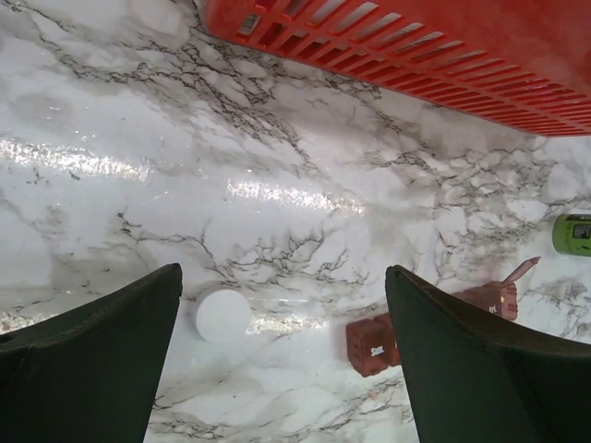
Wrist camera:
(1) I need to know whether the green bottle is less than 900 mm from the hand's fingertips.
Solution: yes
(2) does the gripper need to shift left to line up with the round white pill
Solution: yes
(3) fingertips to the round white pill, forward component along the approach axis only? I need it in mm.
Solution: 29 mm
